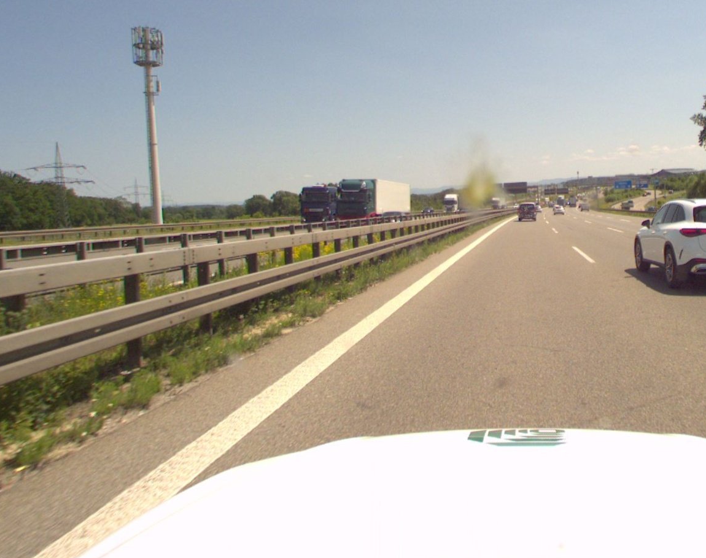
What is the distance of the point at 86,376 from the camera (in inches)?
225

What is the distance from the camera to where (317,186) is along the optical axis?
53388 millimetres

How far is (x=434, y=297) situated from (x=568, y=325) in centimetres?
328

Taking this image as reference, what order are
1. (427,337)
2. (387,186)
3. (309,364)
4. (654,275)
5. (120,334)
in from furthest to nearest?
(387,186), (654,275), (427,337), (309,364), (120,334)

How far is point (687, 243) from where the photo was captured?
8733mm

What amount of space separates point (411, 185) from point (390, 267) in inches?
1949

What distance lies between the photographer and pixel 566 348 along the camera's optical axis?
611 centimetres

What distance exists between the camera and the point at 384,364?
20.0 ft

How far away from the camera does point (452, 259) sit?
1710 cm

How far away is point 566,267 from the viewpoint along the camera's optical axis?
45.5 ft

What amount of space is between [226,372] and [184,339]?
120cm

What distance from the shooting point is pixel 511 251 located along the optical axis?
19386 millimetres

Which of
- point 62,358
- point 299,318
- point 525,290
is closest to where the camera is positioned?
point 62,358

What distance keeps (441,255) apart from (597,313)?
1069 cm

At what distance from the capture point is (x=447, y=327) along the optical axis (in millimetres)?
7648

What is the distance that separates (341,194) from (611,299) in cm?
4137

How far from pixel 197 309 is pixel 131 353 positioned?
69 cm

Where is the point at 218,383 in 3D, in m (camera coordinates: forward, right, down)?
(5.89, -1.08, 0.88)

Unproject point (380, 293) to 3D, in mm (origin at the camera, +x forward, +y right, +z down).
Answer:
(10938, 577, 258)

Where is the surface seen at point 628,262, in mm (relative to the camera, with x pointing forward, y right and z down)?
(14462, 7189, -334)

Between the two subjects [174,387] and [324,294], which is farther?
[324,294]

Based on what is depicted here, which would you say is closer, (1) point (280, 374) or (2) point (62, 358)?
(2) point (62, 358)
